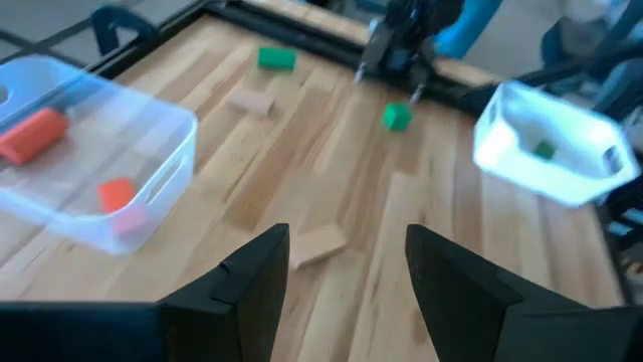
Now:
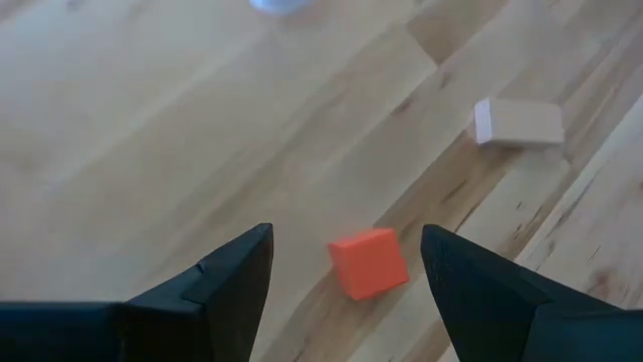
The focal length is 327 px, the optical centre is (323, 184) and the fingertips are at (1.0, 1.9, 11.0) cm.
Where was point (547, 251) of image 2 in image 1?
[374, 315]
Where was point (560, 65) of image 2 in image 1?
[330, 197]
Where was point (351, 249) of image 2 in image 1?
out of view
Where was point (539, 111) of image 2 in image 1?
[323, 232]
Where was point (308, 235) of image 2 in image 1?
out of view
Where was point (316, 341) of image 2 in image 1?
out of view
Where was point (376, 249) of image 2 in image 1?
out of view
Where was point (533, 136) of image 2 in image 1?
[326, 249]
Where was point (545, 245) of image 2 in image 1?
[371, 312]
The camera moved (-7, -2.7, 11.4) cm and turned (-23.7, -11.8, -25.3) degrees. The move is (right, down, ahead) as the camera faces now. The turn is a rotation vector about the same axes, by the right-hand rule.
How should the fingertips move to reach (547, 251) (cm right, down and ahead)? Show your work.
In image 1: (374, 315)
Lens distortion: small
Without the rotation = (374, 315) rotated by (23.7, 11.8, 25.3) degrees = (407, 202)
Shift in x = 407 − 547 = -140 px
Pixels from centre = 407 − 323 = 84 px
Depth = (focal length × move right − pixels from centre × move ahead) ÷ shift = (327 × (-7) − 84 × 11.4) ÷ (-140) = (-2289 − 957.6) ÷ (-140) = -3246.6 ÷ (-140) = 23.2 cm
Right of the camera ≈ 16.1 cm
Down from the camera ≈ 4.9 cm
From the fingertips = (right, down, depth) − fingertips = (16.1, 4.9, 23.2) − (1.0, 1.9, 11.0) = (15.1, 3.0, 12.2) cm
Would closing now pinch that exact spot? no
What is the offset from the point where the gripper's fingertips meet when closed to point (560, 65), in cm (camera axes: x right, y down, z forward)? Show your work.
In image 1: (330, 197)
Lens distortion: small
Without the rotation = (330, 197) rotated by (23.7, 11.8, 25.3) degrees = (425, 77)
Shift in x = 425 − 560 = -135 px
Pixels from centre = 425 − 323 = 102 px
Depth = (focal length × move right − pixels from centre × move ahead) ÷ shift = (327 × (-7) − 102 × 11.4) ÷ (-135) = (-2289 − 1162.8) ÷ (-135) = -3451.8 ÷ (-135) = 25.6 cm
Right of the camera ≈ 18.8 cm
Down from the camera ≈ -9.4 cm
From the fingertips = (right, down, depth) − fingertips = (18.8, -9.4, 25.6) − (1.0, 1.9, 11.0) = (17.8, -11.3, 14.6) cm
Would closing now pinch that exact spot? no
